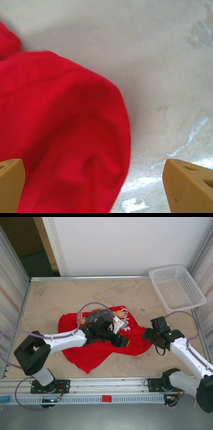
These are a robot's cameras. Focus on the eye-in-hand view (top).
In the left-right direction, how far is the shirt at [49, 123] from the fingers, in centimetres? Left: 3.0 centimetres.
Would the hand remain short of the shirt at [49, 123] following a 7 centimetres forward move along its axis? No.
